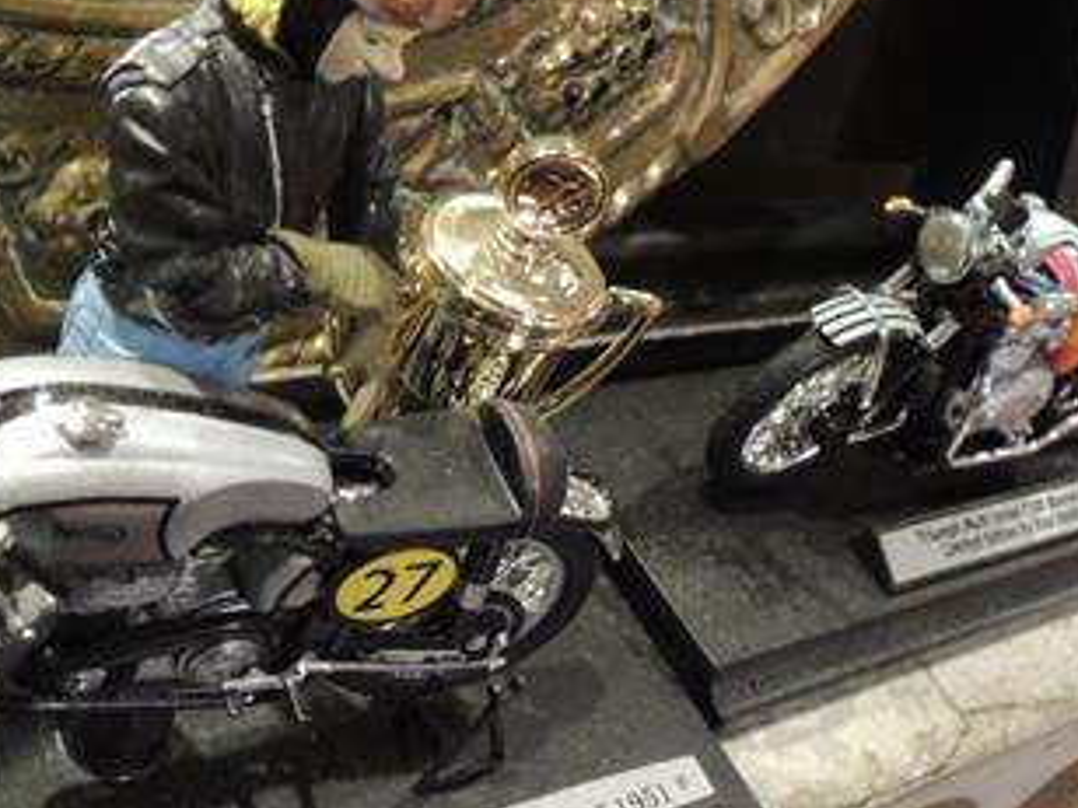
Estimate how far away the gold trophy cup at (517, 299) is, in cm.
31.6
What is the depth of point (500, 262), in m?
0.294
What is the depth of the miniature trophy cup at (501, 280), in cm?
31.6
